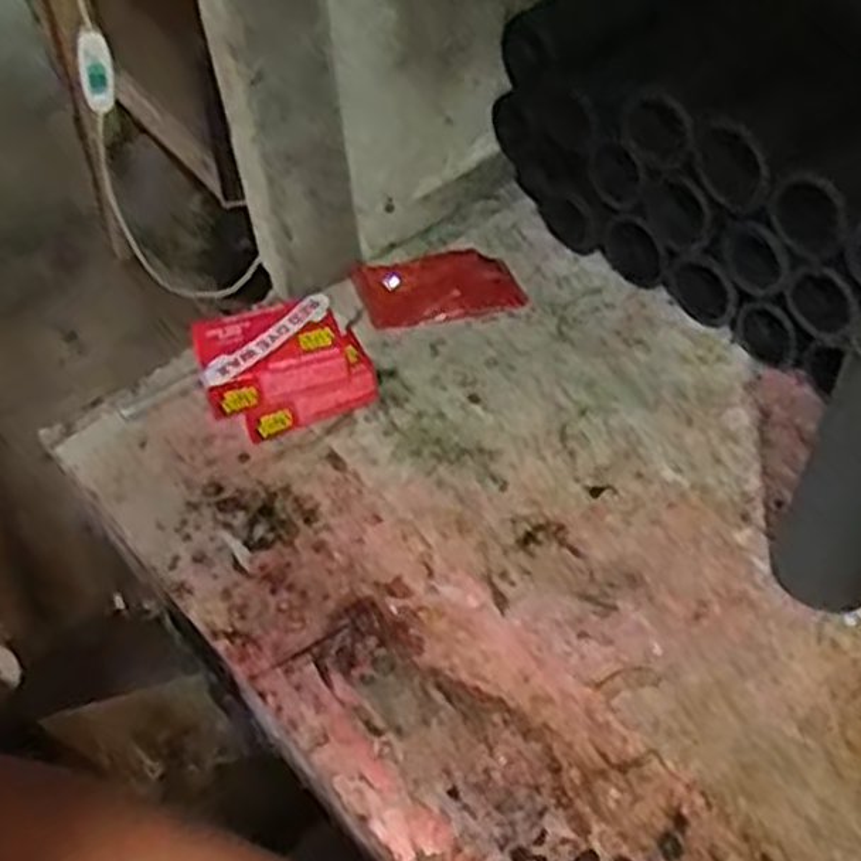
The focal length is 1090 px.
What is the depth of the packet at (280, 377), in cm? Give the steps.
Endpoints: (204, 392), (363, 347)
True size ~ 10.8 cm
Apparent size = sqrt((363 - 204)**2 + (392 - 347)**2) = 165 px
Distance from the camera = focal length * true size / apparent size = 1090 * 10.8 / 165 = 71.3 cm
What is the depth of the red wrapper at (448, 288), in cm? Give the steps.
Endpoints: (360, 302), (513, 276)
True size ~ 11.4 cm
Apparent size = sqrt((513 - 360)**2 + (302 - 276)**2) = 155 px
Distance from the camera = focal length * true size / apparent size = 1090 * 11.4 / 155 = 80.2 cm
